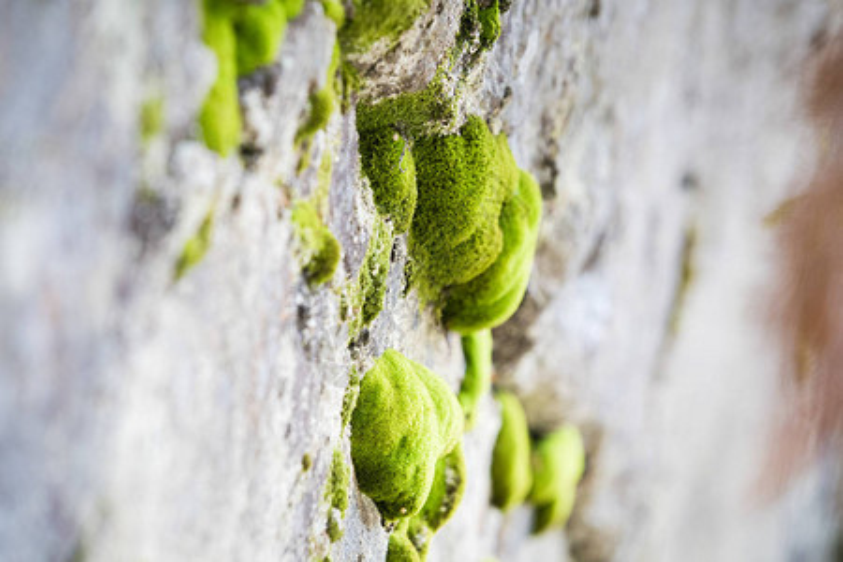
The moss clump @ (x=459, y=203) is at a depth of 0.301m.
